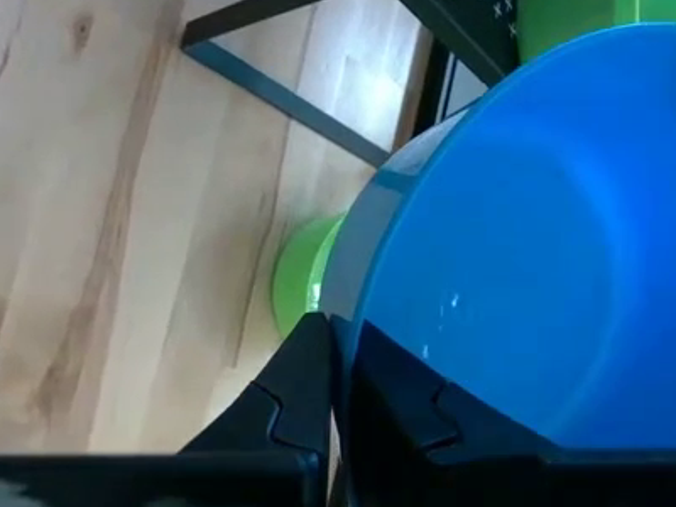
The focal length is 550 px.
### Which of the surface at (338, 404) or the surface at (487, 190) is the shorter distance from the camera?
the surface at (338, 404)

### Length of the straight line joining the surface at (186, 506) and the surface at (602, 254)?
around 5.7 in

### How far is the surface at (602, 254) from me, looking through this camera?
around 6.0 in

